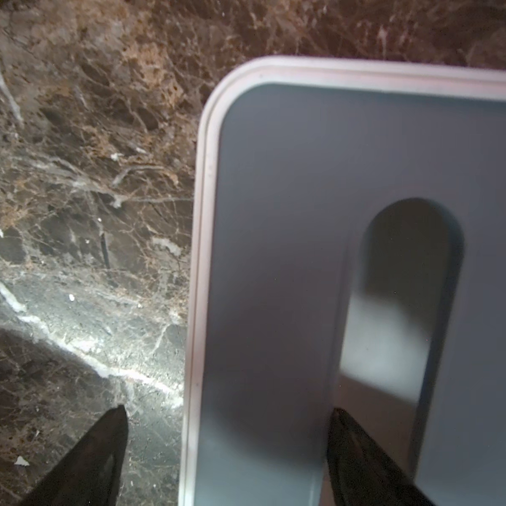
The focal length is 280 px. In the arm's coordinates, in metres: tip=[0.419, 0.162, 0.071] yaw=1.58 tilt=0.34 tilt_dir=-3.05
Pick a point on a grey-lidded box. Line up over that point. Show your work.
Grey-lidded box: pixel (390, 154)
Where the gripper would land: (224, 422)
Gap right in the picture: about 0.044 m
Gap up in the picture: about 0.080 m
Picture right, in the arm's axes = (cos(yaw), sin(yaw)) = (cos(1.58), sin(1.58)) = (-0.009, 1.000)
Picture up, in the arm's axes = (-sin(yaw), cos(yaw)) = (-1.000, -0.009)
Move = gap right * picture right + gap up * picture up = 0.044 * (-0.009, 1.000) + 0.080 * (-1.000, -0.009) = (-0.080, 0.043) m
Target = tip + move = (0.419, 0.162) + (-0.080, 0.043) = (0.339, 0.205) m
Length of the move = sqrt((-0.080)^2 + 0.043^2) = 0.091 m
Lined up before moving (within 0.02 m)? 0.091 >= 0.02, so no
